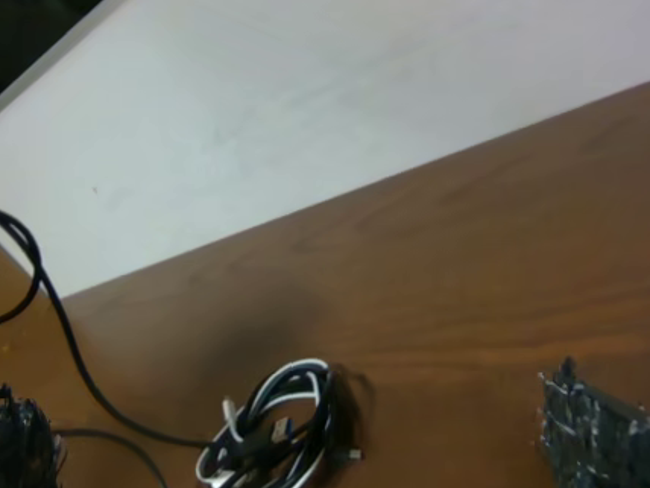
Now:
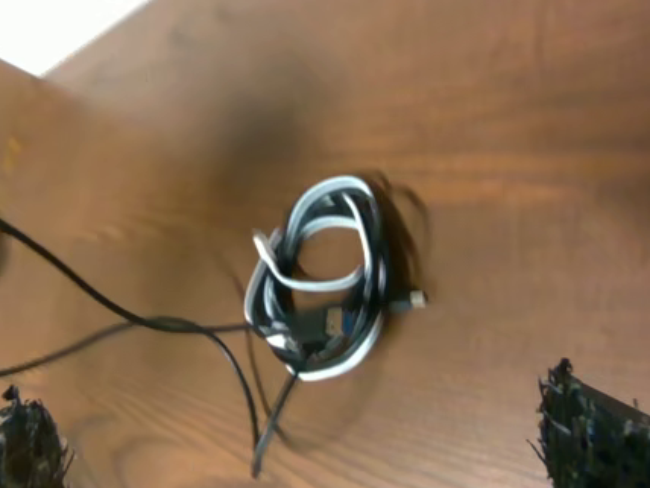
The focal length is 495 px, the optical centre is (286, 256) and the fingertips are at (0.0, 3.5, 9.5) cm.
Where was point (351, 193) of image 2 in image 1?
[313, 369]
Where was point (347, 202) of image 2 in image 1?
[308, 376]
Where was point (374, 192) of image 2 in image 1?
[332, 373]
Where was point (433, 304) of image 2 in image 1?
[368, 458]
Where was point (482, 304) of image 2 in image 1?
[411, 457]
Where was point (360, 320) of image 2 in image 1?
[301, 456]
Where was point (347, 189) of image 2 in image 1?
[311, 367]
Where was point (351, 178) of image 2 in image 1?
[315, 360]
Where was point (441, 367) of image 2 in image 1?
out of view
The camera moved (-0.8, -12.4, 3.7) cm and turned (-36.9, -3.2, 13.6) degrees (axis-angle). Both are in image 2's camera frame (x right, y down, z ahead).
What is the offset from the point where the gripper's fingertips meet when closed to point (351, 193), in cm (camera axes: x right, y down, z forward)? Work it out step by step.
In image 1: (313, 369)
Lens distortion: small
Corrected for the turn = (313, 369) rotated by (36.9, 3.2, -13.6) degrees = (331, 24)
Shift in y = 24 − 193 = -169 px
Pixels from centre = 24 − 256 = -232 px
Depth = (focal length × move down − pixels from centre × move ahead) ÷ shift = (495 × (-12.4) − (-232) × 3.7) ÷ (-169) = (-6138 − (-858.4)) ÷ (-169) = -5279.6 ÷ (-169) = 31.2 cm
Right of the camera = (x − centre x) × depth ÷ focal length = (351 − 286) × 31.2 ÷ 495 = 4.1 cm
Down from the camera = (y − centre y) × depth ÷ focal length = (193 − 256) × 31.2 ÷ 495 = -4.0 cm
Offset = (right, down, depth) − fingertips = (4.1, -4.0, 31.2) − (0.0, 3.5, 9.5) = (4.1, -7.5, 21.7) cm
Would the fingertips close on that exact spot? no
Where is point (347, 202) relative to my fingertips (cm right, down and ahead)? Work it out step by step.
In image 1: (308, 376)
Lens distortion: small
Corrected for the turn = (308, 376) rotated by (36.9, 3.2, -13.6) degrees = (328, 33)
Shift in y = 33 − 202 = -169 px
Pixels from centre = 33 − 256 = -223 px
Depth = (focal length × move down − pixels from centre × move ahead) ÷ shift = (495 × (-12.4) − (-223) × 3.7) ÷ (-169) = (-6138 − (-825.1)) ÷ (-169) = -5312.9 ÷ (-169) = 31.4 cm
Right of the camera = (x − centre x) × depth ÷ focal length = (347 − 286) × 31.4 ÷ 495 = 3.9 cm
Down from the camera = (y − centre y) × depth ÷ focal length = (202 − 256) × 31.4 ÷ 495 = -3.4 cm
Offset = (right, down, depth) − fingertips = (3.9, -3.4, 31.4) − (0.0, 3.5, 9.5) = (3.9, -6.9, 21.9) cm
Would the fingertips close on that exact spot? no
